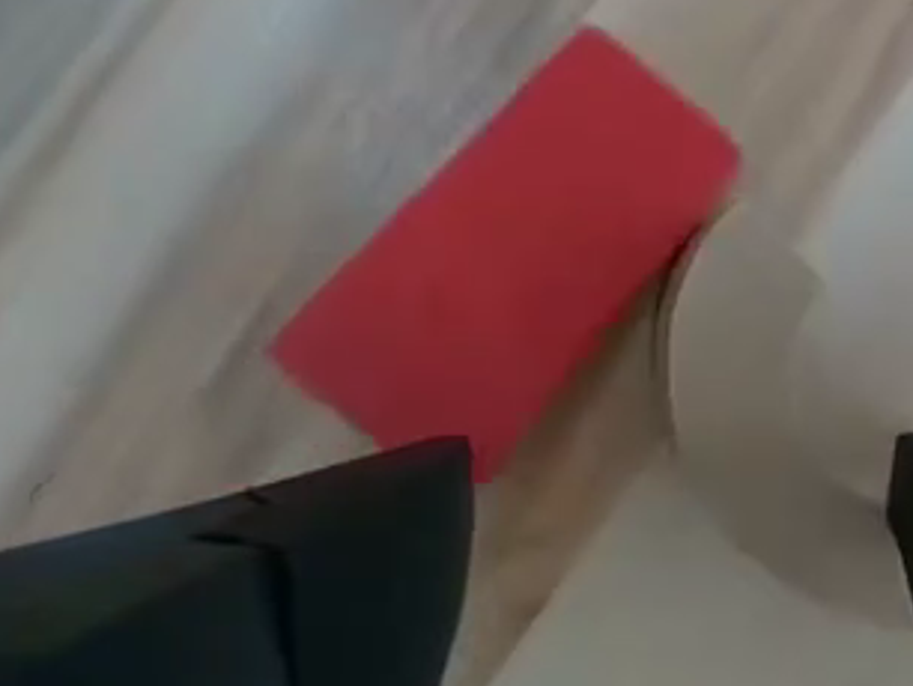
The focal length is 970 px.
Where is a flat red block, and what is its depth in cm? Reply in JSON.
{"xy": [505, 252], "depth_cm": 12.0}
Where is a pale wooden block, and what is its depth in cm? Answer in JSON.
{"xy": [768, 407], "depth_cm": 13.8}
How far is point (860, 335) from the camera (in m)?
0.14
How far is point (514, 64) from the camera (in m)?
0.14
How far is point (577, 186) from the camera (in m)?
0.12
